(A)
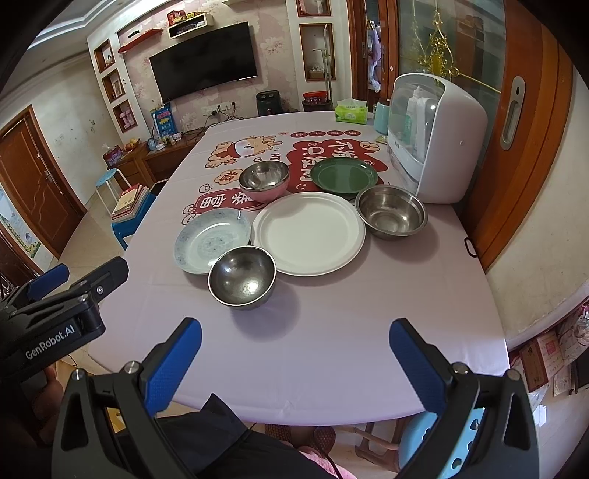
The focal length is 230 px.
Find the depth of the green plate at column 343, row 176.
21.9 inches
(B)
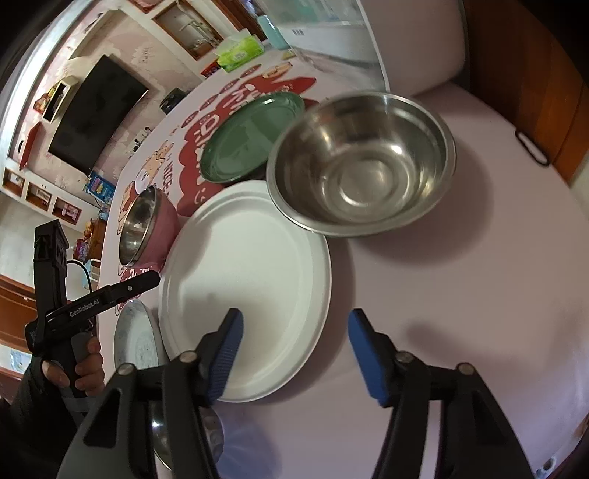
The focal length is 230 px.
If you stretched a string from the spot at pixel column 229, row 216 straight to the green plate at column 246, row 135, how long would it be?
5.3 inches
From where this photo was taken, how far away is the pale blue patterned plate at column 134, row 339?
10.9 inches
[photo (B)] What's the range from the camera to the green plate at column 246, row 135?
11.6 inches
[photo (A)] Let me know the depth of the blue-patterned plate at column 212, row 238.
18.4 inches
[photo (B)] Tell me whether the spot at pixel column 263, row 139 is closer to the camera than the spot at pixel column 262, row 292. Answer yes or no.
No
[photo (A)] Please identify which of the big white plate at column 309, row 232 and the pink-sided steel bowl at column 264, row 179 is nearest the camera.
The big white plate
